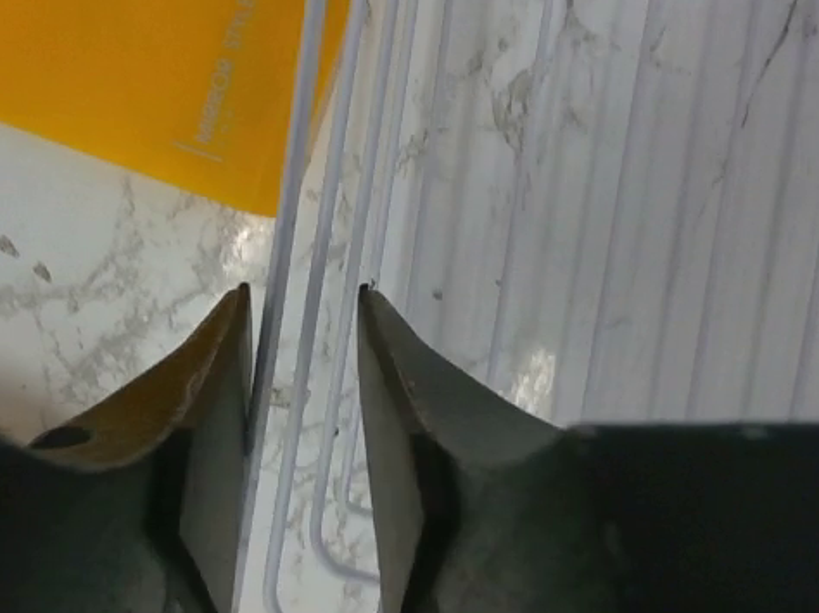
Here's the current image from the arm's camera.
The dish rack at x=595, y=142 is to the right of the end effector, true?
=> Yes
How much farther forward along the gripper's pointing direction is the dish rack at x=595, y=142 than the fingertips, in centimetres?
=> 8.8 centimetres
